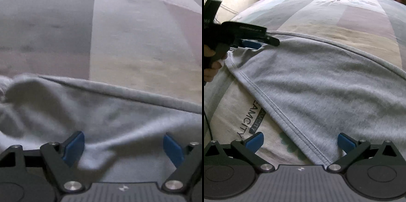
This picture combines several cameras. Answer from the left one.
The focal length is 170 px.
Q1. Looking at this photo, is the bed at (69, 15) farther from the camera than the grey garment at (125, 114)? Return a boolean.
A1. True

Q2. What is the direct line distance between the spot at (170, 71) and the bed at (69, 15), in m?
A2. 0.211m

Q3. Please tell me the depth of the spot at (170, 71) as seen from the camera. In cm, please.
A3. 25.6cm

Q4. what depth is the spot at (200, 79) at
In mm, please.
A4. 258mm

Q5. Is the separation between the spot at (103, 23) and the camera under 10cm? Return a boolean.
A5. False

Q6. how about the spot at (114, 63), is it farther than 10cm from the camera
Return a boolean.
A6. True

